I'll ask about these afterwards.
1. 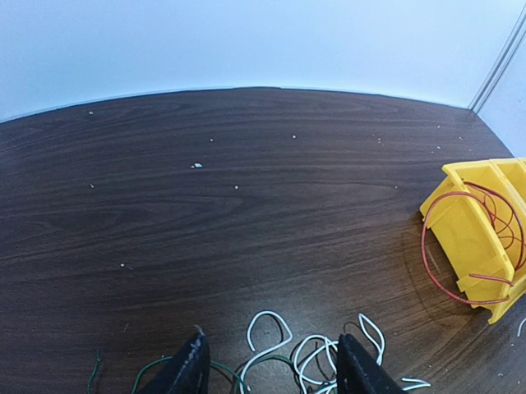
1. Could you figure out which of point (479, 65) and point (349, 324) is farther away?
Point (479, 65).
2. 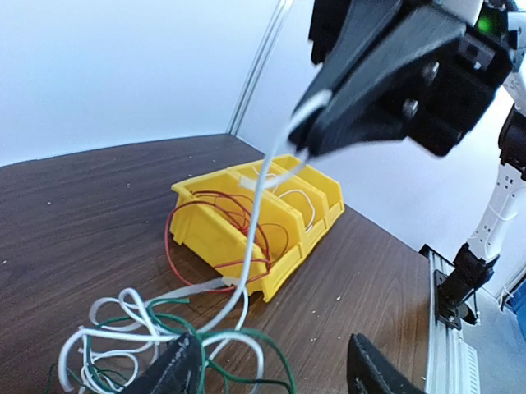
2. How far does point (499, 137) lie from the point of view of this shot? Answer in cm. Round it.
32 cm.
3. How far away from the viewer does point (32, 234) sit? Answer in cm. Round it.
26 cm.
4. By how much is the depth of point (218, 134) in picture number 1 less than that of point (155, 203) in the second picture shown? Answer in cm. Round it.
6 cm.
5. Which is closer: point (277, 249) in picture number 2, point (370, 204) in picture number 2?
Point (277, 249) in picture number 2.
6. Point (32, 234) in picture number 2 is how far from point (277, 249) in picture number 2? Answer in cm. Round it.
34 cm.
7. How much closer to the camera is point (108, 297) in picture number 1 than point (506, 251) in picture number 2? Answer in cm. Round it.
37 cm.
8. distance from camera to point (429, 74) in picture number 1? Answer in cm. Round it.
52 cm.
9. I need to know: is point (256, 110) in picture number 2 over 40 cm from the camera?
Yes.
